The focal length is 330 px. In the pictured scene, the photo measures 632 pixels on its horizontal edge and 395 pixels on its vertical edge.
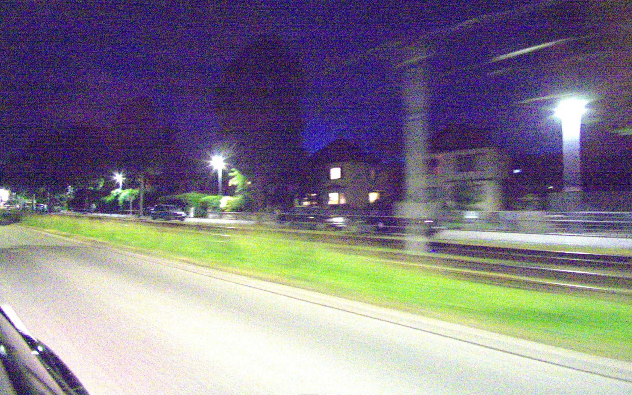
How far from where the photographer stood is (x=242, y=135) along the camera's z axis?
2384 centimetres

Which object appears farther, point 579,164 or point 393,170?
point 579,164

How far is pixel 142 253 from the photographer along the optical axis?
10.1m

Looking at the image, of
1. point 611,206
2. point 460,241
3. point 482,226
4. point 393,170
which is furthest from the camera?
point 393,170

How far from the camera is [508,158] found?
3195 centimetres

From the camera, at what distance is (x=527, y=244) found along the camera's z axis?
13384mm

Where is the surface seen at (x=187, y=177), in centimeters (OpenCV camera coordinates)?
(-2383, -357, 6321)

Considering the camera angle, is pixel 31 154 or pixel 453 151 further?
pixel 31 154

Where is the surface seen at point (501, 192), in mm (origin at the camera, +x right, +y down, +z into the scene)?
(16909, -364, 29197)

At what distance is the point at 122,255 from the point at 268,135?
447 inches

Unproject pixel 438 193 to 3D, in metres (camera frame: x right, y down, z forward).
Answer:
(11.90, -0.27, 30.67)

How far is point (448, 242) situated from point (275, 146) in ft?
37.9

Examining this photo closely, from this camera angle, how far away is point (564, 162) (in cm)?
5679

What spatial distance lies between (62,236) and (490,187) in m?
29.8

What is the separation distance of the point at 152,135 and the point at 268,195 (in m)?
14.3

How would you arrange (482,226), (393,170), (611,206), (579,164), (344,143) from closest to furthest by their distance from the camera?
1. (482,226)
2. (611,206)
3. (344,143)
4. (393,170)
5. (579,164)

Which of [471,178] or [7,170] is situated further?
[7,170]

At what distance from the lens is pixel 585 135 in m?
59.9

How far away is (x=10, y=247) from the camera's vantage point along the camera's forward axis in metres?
14.3

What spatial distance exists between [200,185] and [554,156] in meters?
64.6

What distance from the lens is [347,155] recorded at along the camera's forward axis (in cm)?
3974

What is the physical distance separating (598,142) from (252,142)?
64.9 m

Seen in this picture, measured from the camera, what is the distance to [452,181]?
29715mm
